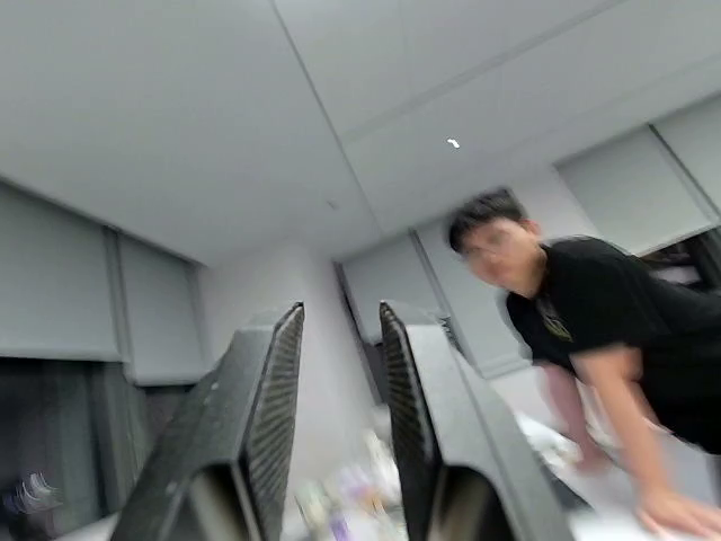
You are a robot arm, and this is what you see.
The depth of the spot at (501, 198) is 81.8 centimetres.
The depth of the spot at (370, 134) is 217.4 centimetres.
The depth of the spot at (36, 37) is 117.8 centimetres.
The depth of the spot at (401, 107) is 204.9 centimetres.
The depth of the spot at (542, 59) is 203.4 centimetres.
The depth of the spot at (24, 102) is 135.4 centimetres.
